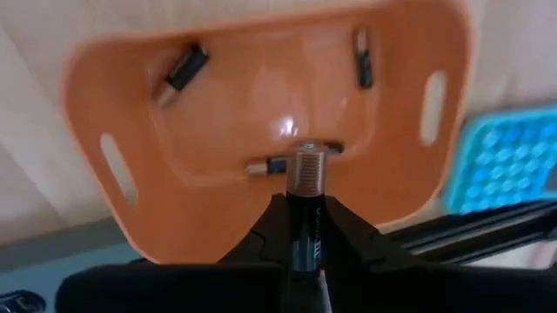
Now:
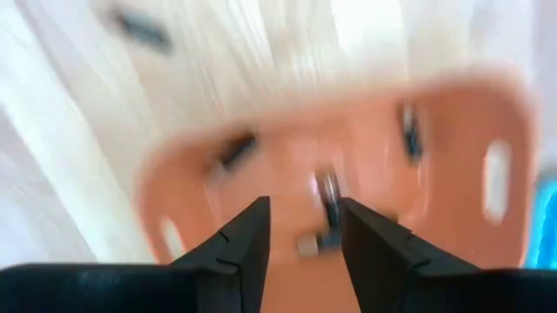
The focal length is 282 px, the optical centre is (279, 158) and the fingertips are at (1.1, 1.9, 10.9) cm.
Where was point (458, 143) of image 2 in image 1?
[405, 72]
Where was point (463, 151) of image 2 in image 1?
[408, 81]
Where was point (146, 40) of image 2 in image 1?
out of view
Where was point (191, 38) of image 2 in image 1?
out of view
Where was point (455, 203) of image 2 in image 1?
[395, 133]
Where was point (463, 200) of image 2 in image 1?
[402, 130]
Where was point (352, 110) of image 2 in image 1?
[306, 27]
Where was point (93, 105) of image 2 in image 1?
out of view
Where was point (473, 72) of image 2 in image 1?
out of view
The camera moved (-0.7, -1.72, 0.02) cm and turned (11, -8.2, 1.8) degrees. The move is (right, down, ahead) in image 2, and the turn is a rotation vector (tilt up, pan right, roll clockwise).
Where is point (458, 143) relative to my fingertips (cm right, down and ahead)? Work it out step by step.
Same point in image 1: (405, 72)
Lens distortion: small
With the camera's turn undone = (405, 72) rotated by (-11, 8.2, -1.8) degrees = (448, 120)
Disparity in y = 120 - 143 = -23 px
Pixels from centre = 120 - 158 = -38 px
Depth = (focal length · move down - pixels from centre · move ahead) / disparity = (282 · (-1.72) - (-38) · 0.02) / (-23) = (-485.04 - (-0.76)) / (-23) = -484.28 / (-23) = 21.1 cm
Right of the camera ≈ 13.6 cm
Down from the camera ≈ -1.2 cm
Offset = (right, down, depth) - fingertips = (13.6, -1.2, 21.1) - (1.1, 1.9, 10.9) = (12.5, -3.1, 10.2) cm
Would closing now pinch that exact spot? no
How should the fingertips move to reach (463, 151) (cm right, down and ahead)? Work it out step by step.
Same point in image 1: (408, 81)
Lens distortion: small
With the camera's turn undone = (408, 81) rotated by (-11, 8.2, -1.8) degrees = (453, 128)
Disparity in y = 128 - 151 = -23 px
Pixels from centre = 128 - 158 = -30 px
Depth = (focal length · move down - pixels from centre · move ahead) / disparity = (282 · (-1.72) - (-30) · 0.02) / (-23) = (-485.04 - (-0.6)) / (-23) = -484.44 / (-23) = 21.1 cm
Right of the camera ≈ 14.0 cm
Down from the camera ≈ -0.5 cm
Offset = (right, down, depth) - fingertips = (14.0, -0.5, 21.1) - (1.1, 1.9, 10.9) = (12.9, -2.4, 10.2) cm
Would closing now pinch that exact spot? no
